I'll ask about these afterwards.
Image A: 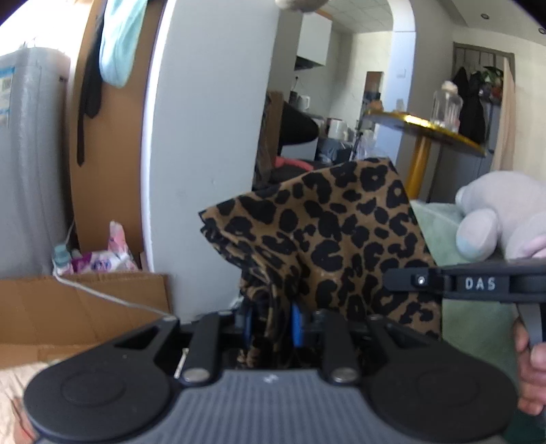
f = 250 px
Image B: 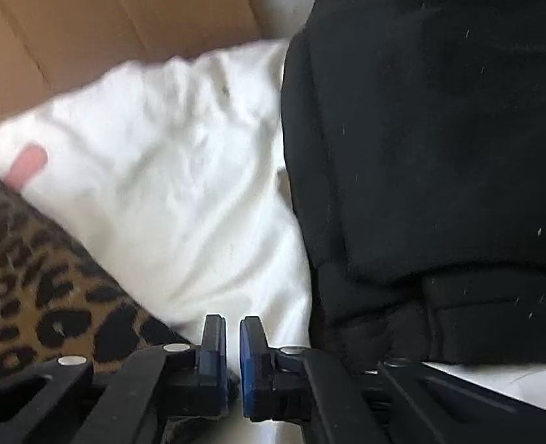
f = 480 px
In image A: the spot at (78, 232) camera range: 562 mm
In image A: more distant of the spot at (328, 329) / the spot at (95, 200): The spot at (95, 200)
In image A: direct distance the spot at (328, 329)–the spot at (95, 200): 690 mm
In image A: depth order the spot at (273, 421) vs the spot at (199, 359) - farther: The spot at (199, 359)
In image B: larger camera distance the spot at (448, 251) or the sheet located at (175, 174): The sheet located at (175, 174)
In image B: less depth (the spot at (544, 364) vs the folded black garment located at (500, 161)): The spot at (544, 364)
